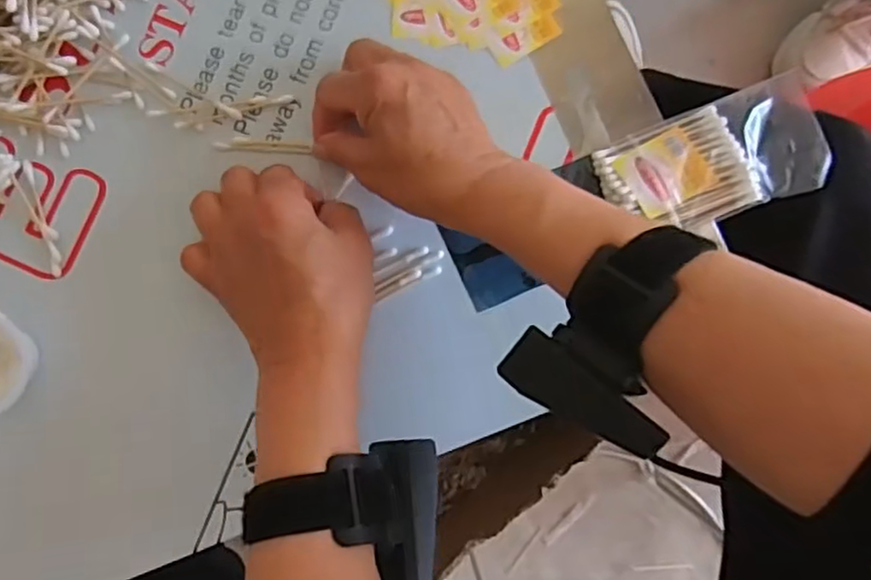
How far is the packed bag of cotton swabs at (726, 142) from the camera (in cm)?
37.4
